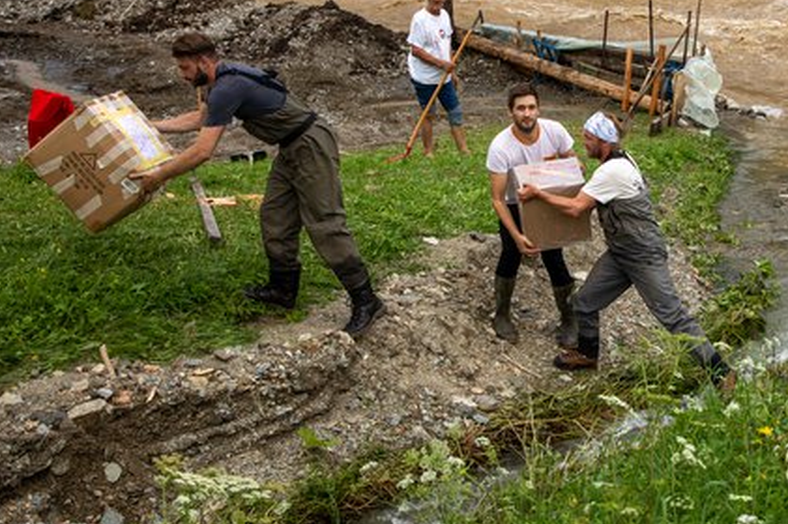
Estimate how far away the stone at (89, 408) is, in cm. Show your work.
Edges: (67, 415), (106, 402)
True size ≈ 22.5 cm
Apparent size = √((106 - 67)² + (415 - 402)²) = 41 px
Focal length ≈ 1220 px
Depth = focal length × true size / apparent size = 1220 × 22.5 / 41 = 669.5 cm
